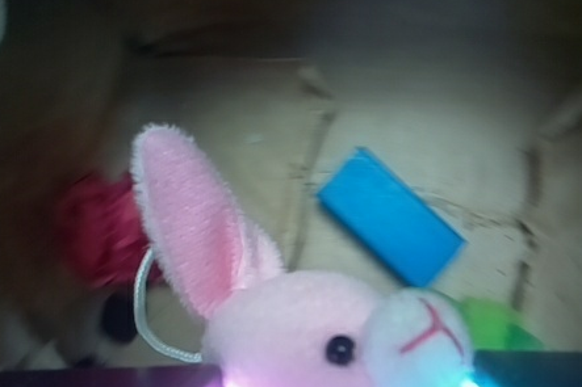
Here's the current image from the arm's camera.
Okay, and how long is the blue block?
a: 6.1 cm
b: 2.9 cm
a
How wide is the blue block, so I know how far to open the claw?
a: 0.3 cm
b: 1.4 cm
c: 0.7 cm
d: 3.0 cm
d
i need the depth for the blue block
a: 18.7 cm
b: 35.3 cm
a
